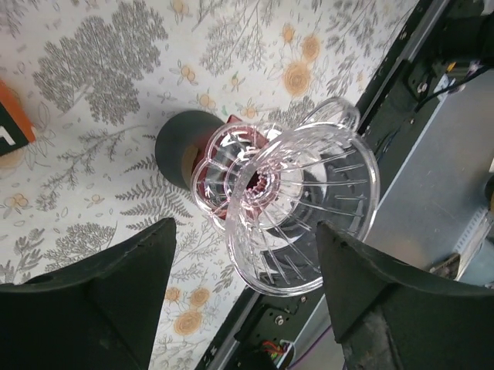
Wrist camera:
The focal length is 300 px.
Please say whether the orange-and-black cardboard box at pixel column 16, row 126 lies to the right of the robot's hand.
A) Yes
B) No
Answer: B)
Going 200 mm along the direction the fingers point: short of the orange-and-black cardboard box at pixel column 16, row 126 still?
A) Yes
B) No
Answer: B)
